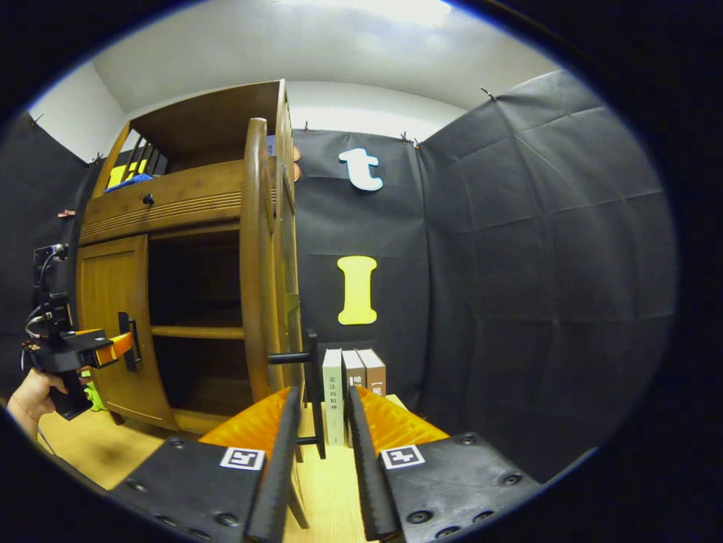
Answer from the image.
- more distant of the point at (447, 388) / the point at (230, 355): point at (447, 388)
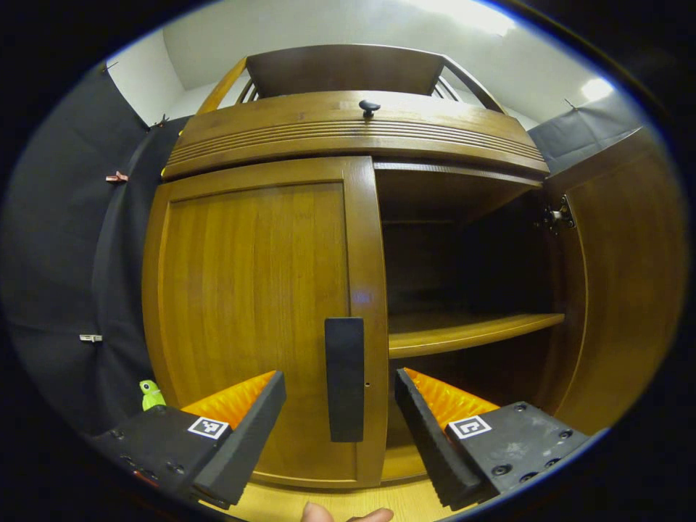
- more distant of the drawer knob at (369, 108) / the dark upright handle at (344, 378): drawer knob
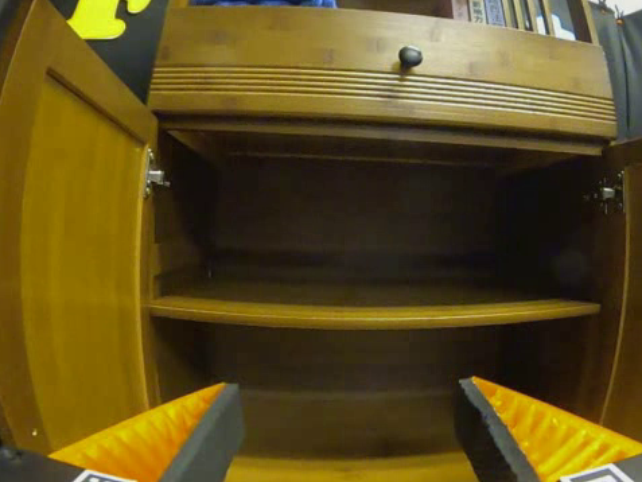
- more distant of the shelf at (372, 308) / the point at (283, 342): point at (283, 342)
